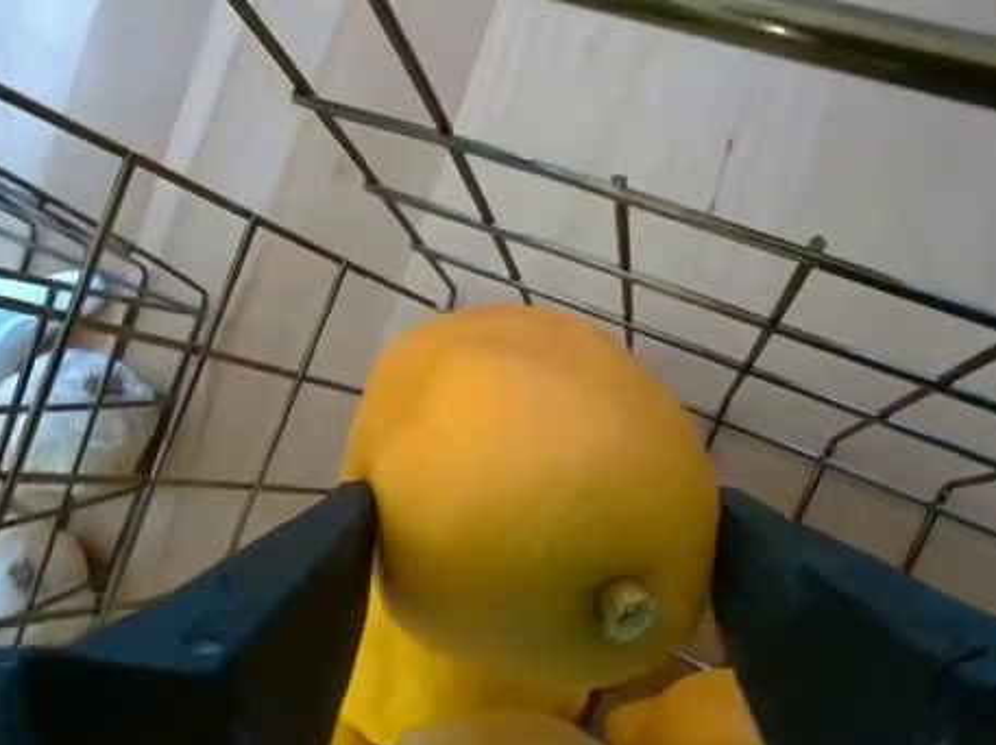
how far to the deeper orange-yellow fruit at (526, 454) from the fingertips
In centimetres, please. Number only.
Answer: 2.5
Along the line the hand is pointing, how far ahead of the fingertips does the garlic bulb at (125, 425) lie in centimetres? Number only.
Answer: 10.3
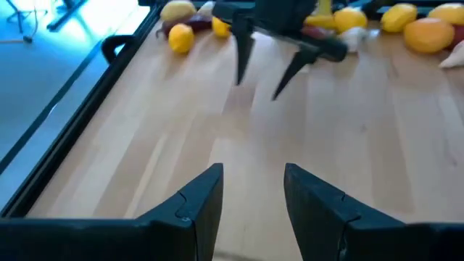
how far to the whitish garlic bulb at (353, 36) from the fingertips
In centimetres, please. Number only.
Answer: 44.8
